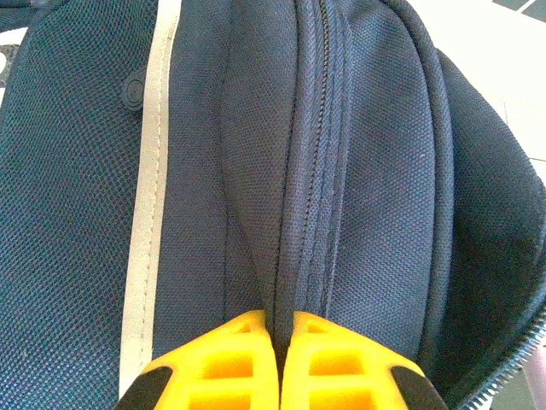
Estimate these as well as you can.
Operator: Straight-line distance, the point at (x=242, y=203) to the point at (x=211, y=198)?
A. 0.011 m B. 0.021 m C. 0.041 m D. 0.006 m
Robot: B. 0.021 m
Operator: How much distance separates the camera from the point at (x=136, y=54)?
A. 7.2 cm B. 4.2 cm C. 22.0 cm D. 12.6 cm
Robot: D. 12.6 cm
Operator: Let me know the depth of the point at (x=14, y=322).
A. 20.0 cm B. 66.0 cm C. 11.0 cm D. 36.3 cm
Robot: C. 11.0 cm
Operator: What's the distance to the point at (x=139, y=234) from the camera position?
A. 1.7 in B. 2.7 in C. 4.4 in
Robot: C. 4.4 in
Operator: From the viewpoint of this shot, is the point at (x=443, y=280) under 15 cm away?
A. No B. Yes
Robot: B. Yes
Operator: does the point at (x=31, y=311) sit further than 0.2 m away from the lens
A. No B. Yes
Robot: A. No
